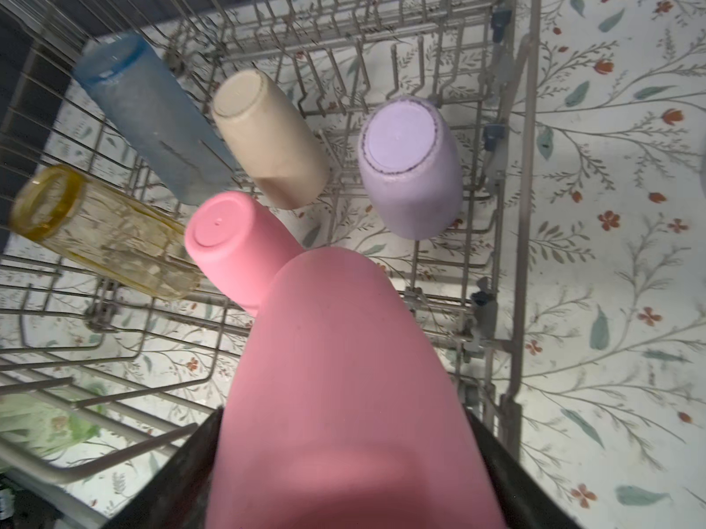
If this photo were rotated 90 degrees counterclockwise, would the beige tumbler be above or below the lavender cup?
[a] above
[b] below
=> b
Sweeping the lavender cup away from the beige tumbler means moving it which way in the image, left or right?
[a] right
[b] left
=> a
